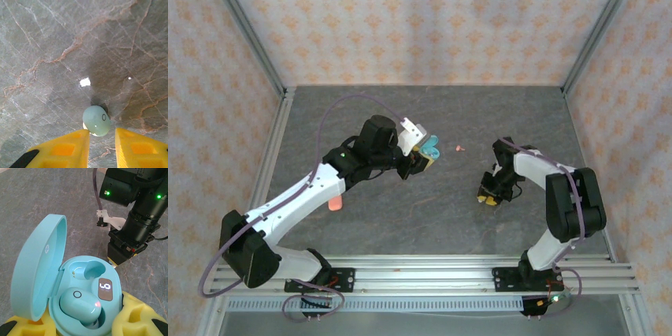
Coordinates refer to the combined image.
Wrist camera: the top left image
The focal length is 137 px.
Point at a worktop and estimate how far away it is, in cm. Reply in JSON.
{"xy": [146, 52], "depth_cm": 6.2}
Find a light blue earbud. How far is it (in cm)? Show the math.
Position in the image: (96, 120)
Edges: (96, 105), (96, 135)
Size in the image = 135 - 105 = 30 px
Actual size ≈ 2.0 cm
Distance from the camera = focal length · actual size / size in the image = 137 · 2.0 / 30 = 9.1 cm
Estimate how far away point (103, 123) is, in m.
0.09
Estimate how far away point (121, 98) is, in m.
0.08
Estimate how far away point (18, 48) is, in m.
0.08
